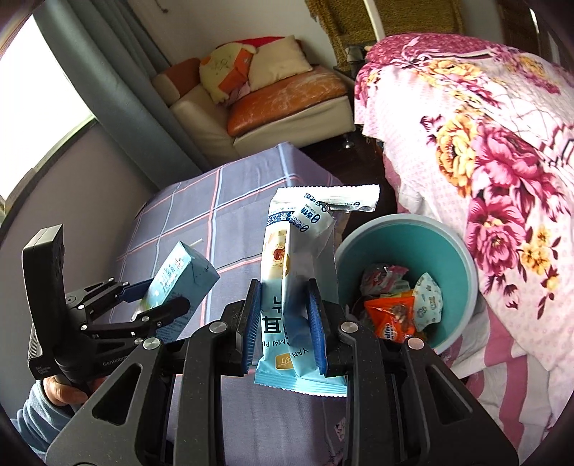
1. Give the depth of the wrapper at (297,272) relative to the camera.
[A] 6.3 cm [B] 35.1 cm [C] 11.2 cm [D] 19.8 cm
C
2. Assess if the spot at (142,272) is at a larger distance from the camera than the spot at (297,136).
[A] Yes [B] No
B
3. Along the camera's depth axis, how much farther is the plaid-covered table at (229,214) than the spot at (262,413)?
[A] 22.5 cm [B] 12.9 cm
A
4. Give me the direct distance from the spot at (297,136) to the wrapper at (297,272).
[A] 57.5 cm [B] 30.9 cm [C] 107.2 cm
C
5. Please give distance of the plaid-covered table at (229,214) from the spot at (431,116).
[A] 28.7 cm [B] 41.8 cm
B
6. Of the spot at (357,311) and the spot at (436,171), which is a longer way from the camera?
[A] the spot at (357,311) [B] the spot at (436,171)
A
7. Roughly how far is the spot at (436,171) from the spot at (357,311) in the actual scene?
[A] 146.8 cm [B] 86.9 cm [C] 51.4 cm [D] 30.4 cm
D
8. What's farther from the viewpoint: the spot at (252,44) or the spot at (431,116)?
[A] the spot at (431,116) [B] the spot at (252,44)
B
